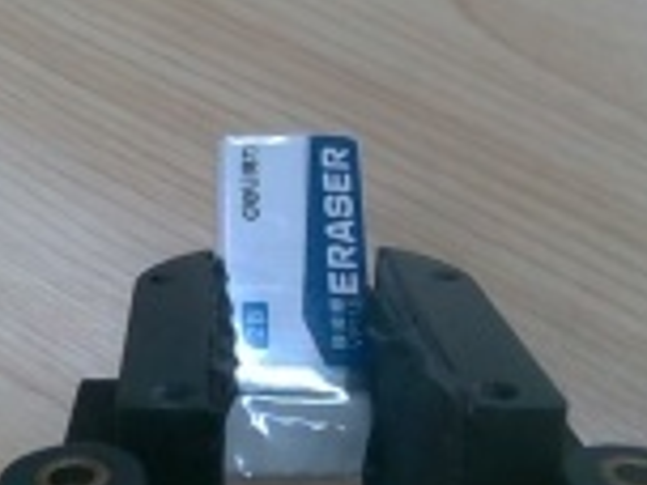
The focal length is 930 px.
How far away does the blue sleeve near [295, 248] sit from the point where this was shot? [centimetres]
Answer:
9.7 centimetres
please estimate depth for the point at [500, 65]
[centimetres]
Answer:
16.4 centimetres
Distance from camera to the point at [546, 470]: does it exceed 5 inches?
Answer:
no
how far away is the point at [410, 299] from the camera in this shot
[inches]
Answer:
3.6 inches
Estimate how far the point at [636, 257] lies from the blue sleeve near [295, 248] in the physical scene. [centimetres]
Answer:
7.1 centimetres
